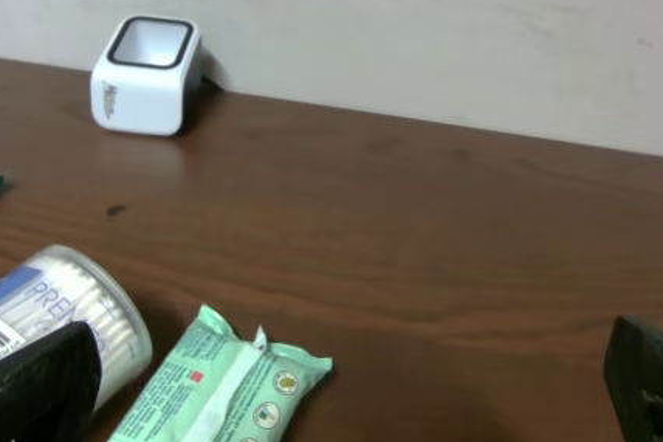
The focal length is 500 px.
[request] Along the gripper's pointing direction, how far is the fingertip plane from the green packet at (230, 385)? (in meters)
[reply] 0.107 m
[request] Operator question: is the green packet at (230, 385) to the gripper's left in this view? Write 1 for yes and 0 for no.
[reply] 1
